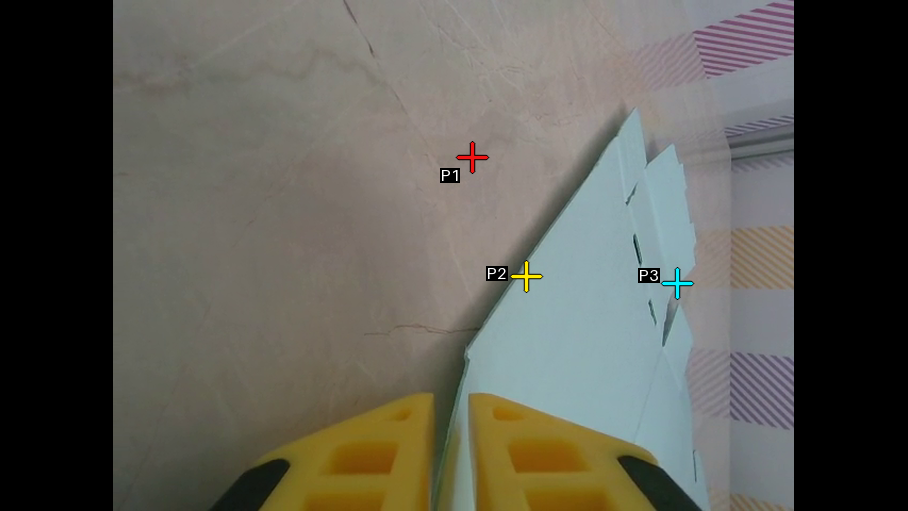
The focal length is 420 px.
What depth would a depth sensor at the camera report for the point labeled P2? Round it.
14 centimeters
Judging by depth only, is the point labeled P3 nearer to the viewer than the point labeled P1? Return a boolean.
false
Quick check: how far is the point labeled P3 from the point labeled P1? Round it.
24 centimeters
